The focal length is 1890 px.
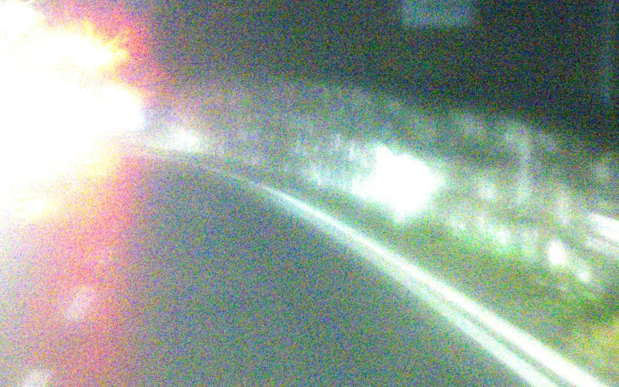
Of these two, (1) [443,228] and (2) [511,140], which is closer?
(2) [511,140]

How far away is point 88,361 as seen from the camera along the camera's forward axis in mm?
11629

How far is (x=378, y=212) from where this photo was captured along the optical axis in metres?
28.1

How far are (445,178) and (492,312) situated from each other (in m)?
11.1

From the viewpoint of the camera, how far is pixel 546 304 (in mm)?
14050

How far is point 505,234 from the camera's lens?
20703 mm

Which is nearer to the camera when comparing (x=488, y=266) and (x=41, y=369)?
(x=41, y=369)

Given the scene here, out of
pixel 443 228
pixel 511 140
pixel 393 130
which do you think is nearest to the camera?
pixel 511 140

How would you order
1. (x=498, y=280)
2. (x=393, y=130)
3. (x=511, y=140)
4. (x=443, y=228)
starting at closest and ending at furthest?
1. (x=498, y=280)
2. (x=511, y=140)
3. (x=443, y=228)
4. (x=393, y=130)

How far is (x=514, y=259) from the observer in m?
18.3

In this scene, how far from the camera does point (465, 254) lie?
63.2 ft

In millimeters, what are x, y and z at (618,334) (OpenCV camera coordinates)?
(1806, 817, 11106)

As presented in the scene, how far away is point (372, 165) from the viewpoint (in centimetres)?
2534

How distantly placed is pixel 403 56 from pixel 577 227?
36.8m

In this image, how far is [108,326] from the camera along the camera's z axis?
14.0 metres

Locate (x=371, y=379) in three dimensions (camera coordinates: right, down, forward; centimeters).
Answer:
(36, 106, 1094)

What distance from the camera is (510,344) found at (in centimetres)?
1297

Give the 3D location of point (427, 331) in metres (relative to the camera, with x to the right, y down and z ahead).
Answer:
(0.86, 1.00, 13.83)

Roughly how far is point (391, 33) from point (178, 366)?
44.0 m

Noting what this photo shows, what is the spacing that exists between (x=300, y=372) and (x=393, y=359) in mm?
1158

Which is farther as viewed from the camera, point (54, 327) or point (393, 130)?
point (393, 130)

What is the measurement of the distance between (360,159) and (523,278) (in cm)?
917

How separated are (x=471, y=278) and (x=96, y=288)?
339 cm
